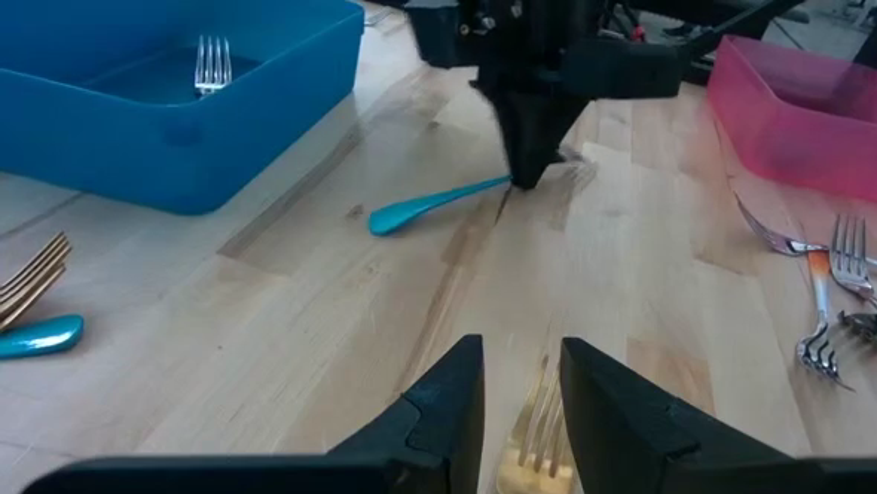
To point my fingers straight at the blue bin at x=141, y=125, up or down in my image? To point right at the blue bin at x=141, y=125, the image-frame shift for the gripper is up.
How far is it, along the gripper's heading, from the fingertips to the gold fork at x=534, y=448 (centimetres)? The approach depth from the fingertips to the gold fork at x=534, y=448 is about 6.4 cm.
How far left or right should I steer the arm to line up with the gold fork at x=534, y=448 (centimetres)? The side-to-side move that centers the gripper on the gold fork at x=534, y=448 is 1.2 cm to the right.
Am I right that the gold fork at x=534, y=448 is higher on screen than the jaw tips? No.
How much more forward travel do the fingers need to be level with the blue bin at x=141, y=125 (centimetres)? The remaining forward travel before the fingers are even with the blue bin at x=141, y=125 is 13.9 cm.
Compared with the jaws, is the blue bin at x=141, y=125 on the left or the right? Aligning the TCP with the blue bin at x=141, y=125 requires a shift to the left.
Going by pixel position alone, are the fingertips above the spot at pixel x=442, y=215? No.
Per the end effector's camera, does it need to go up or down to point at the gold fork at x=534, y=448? To line up on the gold fork at x=534, y=448, the camera view shows the gripper should go down.
